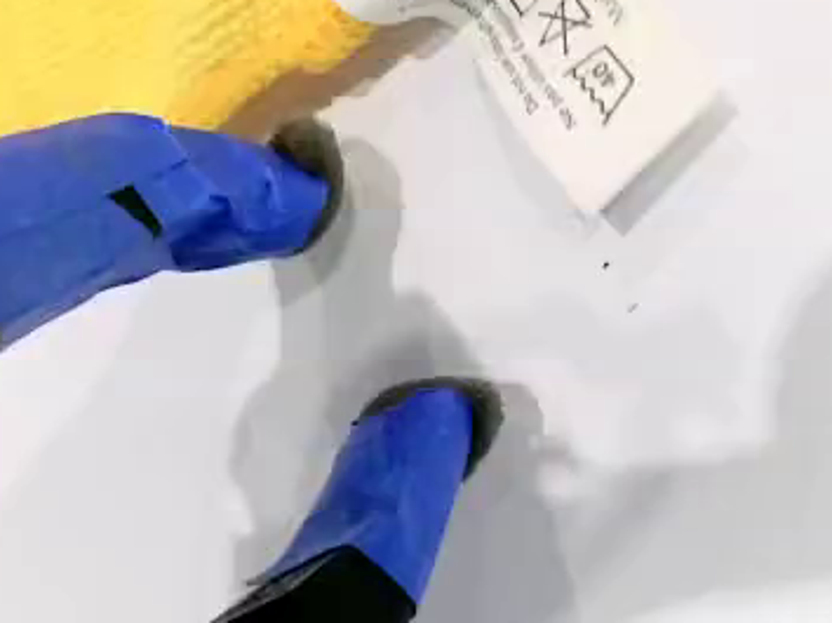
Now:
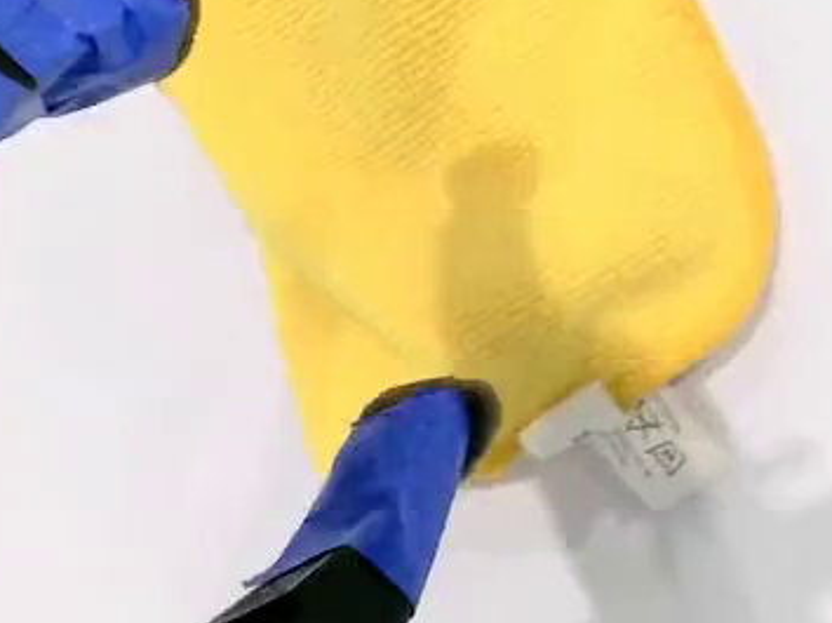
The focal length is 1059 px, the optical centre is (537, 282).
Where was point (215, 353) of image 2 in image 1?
out of view
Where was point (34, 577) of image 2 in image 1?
out of view
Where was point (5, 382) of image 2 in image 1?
out of view
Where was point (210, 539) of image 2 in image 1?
out of view
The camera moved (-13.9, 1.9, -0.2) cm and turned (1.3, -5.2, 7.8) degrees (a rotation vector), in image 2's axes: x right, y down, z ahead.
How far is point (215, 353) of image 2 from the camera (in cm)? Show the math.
Same point in image 1: out of view, so can't triangulate
Depth by eye ≈ 28.3 cm
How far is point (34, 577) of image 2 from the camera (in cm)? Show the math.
Same point in image 1: out of view, so can't triangulate
Depth by eye ≈ 32.2 cm
